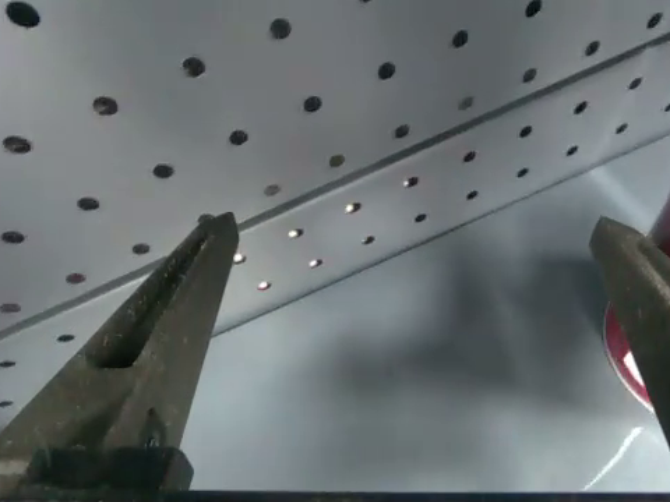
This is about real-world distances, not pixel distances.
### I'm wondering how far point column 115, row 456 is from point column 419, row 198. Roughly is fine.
Approx. 0.14 m.

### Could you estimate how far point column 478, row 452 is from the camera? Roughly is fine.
Approx. 0.16 m.

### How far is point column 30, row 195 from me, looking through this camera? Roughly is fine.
Approx. 0.13 m.

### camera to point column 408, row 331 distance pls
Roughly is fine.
Approx. 0.18 m.

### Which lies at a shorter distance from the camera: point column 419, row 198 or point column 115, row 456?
Point column 115, row 456.

